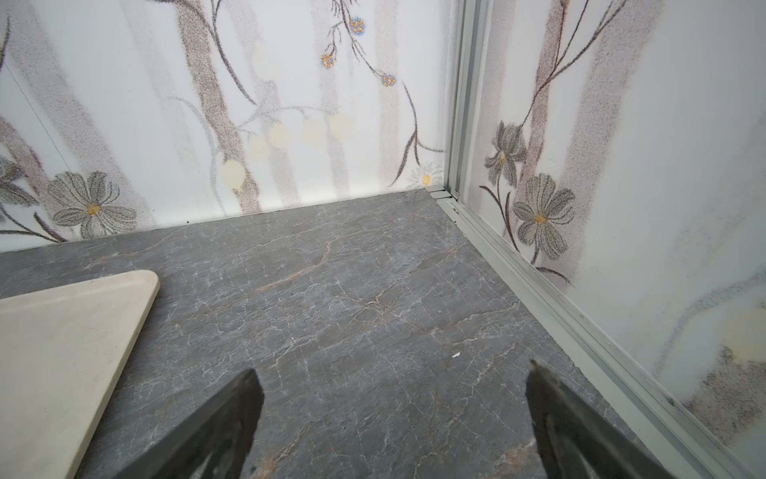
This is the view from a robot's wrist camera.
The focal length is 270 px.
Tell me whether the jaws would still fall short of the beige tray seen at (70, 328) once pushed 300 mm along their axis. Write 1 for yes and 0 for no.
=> 0
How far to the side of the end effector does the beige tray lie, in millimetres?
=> 317 mm to the left
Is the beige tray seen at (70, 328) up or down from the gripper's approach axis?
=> down
